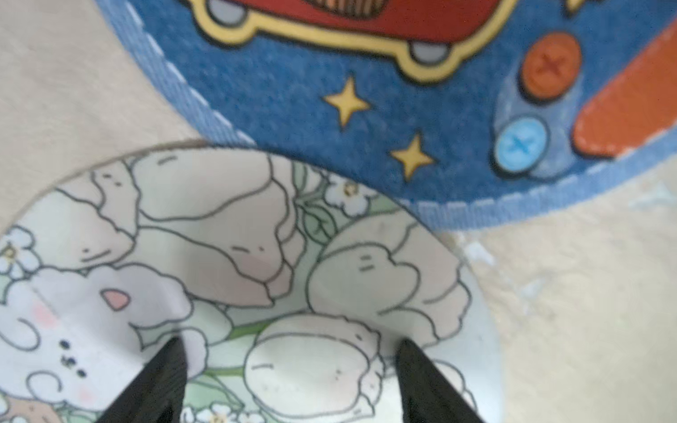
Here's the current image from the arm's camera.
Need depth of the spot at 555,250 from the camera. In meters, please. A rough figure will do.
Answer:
0.09 m.
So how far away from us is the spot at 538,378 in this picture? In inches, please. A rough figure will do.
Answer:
4 in.
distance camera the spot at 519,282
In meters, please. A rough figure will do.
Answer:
0.09 m.
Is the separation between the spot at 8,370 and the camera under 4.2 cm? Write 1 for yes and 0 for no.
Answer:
0
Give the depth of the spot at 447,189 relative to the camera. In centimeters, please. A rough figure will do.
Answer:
7 cm.
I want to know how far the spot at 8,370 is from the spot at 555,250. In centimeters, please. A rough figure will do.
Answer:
17 cm.
